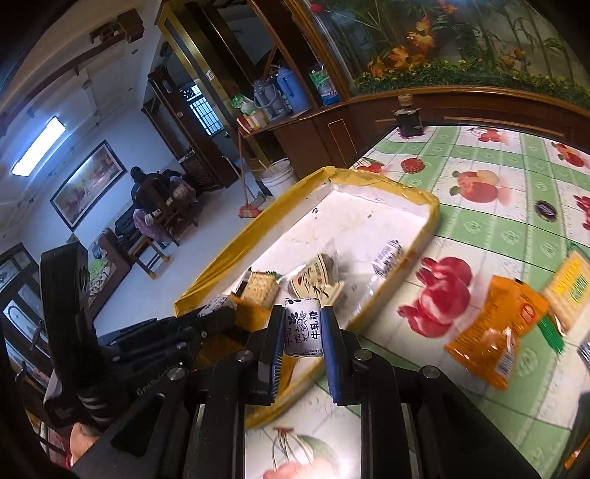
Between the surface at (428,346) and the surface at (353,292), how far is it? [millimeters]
79

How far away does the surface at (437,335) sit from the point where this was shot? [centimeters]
15.3

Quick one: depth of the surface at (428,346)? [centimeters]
15.1

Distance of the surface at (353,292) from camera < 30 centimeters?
yep

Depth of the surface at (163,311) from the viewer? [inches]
72.6

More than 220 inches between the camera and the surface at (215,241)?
nope

